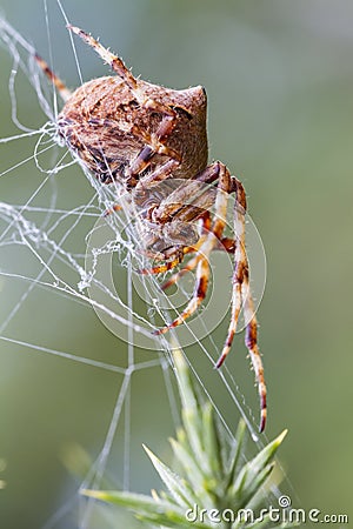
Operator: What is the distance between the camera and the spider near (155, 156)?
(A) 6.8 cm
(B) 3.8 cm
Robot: A
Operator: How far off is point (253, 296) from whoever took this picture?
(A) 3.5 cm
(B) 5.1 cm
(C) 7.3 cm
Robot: C
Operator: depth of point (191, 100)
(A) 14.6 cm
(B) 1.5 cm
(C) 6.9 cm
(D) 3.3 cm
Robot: C
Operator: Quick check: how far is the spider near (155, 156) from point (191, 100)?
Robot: 0.5 cm.
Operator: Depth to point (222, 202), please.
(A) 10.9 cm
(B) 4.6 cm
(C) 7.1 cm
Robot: C
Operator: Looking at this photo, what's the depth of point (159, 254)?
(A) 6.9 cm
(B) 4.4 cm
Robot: A
